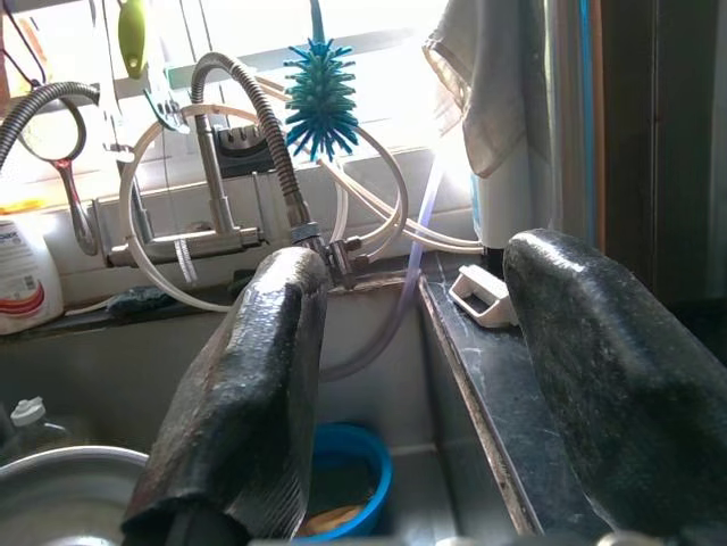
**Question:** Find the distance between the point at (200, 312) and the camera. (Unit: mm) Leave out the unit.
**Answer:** 508

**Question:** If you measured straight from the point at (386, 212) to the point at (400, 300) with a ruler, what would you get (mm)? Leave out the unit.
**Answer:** 100

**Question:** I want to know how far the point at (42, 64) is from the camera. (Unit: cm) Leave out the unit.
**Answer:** 52.5

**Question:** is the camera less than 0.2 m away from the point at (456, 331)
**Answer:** no

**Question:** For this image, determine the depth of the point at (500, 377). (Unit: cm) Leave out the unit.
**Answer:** 26.5

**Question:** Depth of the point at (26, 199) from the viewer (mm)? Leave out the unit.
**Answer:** 573

